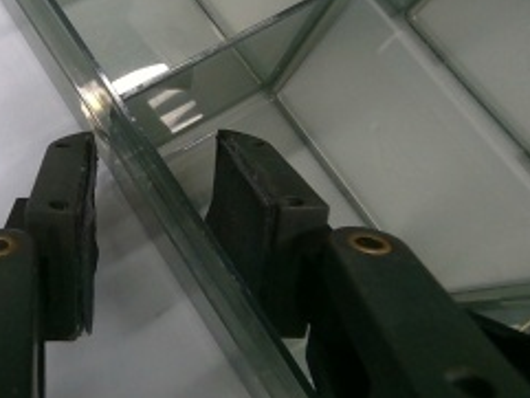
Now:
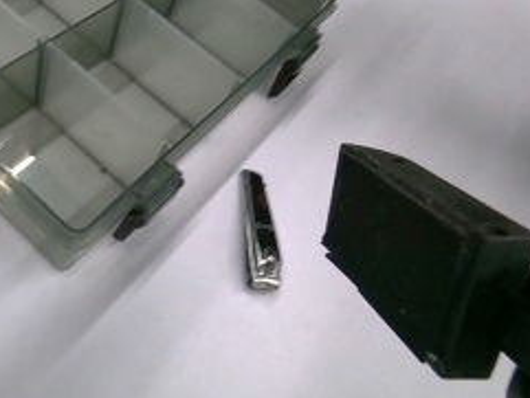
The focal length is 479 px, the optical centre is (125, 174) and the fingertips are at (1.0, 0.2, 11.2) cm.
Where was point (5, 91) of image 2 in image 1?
[233, 68]
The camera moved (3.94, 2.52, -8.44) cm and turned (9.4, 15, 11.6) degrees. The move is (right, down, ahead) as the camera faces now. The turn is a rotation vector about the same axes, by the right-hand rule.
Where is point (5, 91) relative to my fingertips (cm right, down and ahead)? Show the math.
Match in image 1: (233, 68)
Lens distortion: small
Corrected for the turn = (233, 68) rotated by (-9.4, -15, -11.6) degrees = (91, 143)
Disparity in x = 91 − 5 = 86 px
Pixels from centre = 91 − 125 = -34 px
Depth = (focal length × move right − pixels from centre × move ahead) / disparity = (479 × 3.94 − (-34) × (-8.44)) / 86 = (1887.26 − 286.96) / 86 = 1600.3 / 86 = 18.6 cm
Right of the camera = (x − centre x) × depth / focal length = (5 − 125) × 18.6 / 479 = -4.7 cm
Down from the camera = (y − centre y) × depth / focal length = (91 − 174) × 18.6 / 479 = -3.2 cm
From the fingertips = (right, down, depth) − fingertips = (-4.7, -3.2, 18.6) − (1.0, 0.2, 11.2) = (-5.7, -3.4, 7.4) cm
If I closed now, would that point be between the fingertips? no
